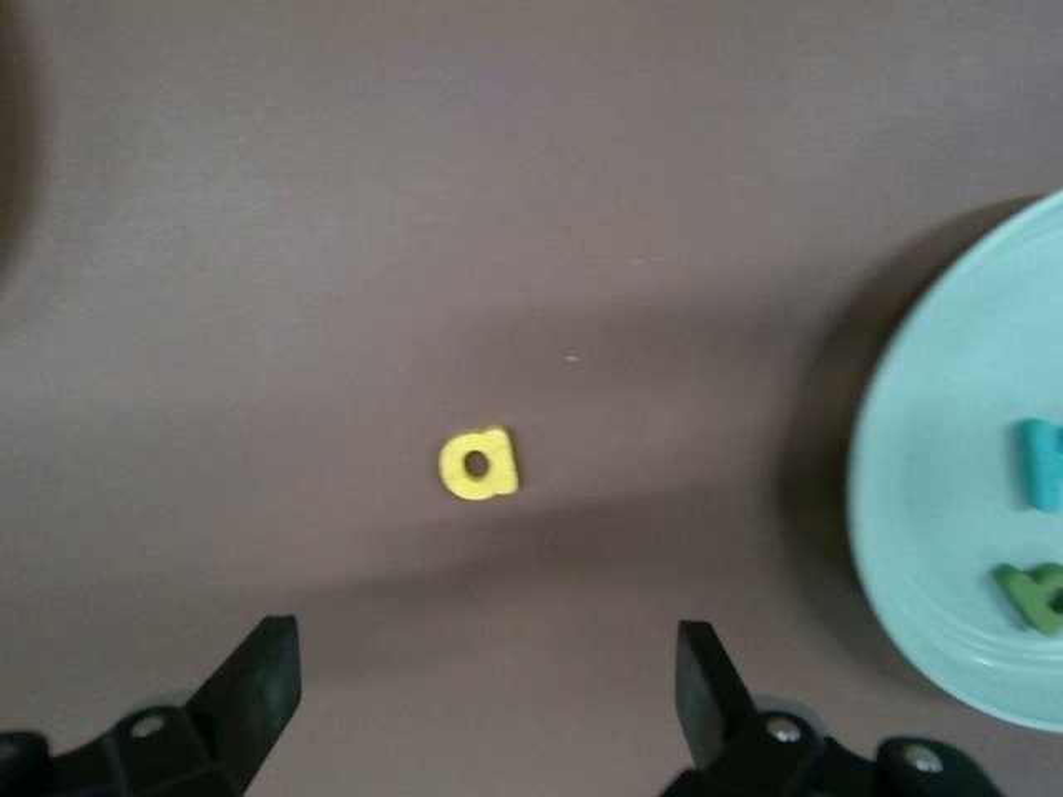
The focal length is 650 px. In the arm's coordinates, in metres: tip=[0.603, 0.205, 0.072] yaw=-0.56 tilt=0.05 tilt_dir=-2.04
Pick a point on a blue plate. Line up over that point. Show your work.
Blue plate: pixel (972, 364)
Spot straight below the gripper: (503, 527)
Offset right in the picture ≈ 0.164 m
Offset up in the picture ≈ 0.060 m
Picture right, in the arm's axes = (cos(yaw), sin(yaw)) = (cos(-0.56), sin(-0.56)) = (0.847, -0.531)
Picture up, in the arm's axes = (-sin(yaw), cos(yaw)) = (0.531, 0.847)
Move = offset right * picture right + offset up * picture up = 0.164 * (0.847, -0.531) + 0.060 * (0.531, 0.847) = (0.171, -0.036) m
Goal = tip + move = (0.603, 0.205) + (0.171, -0.036) = (0.774, 0.169) m
Distance to move = sqrt(0.171^2 + (-0.036)^2) = 0.175 m
Lined up before the move (within 0.02 m)? 0.175 >= 0.02, so no
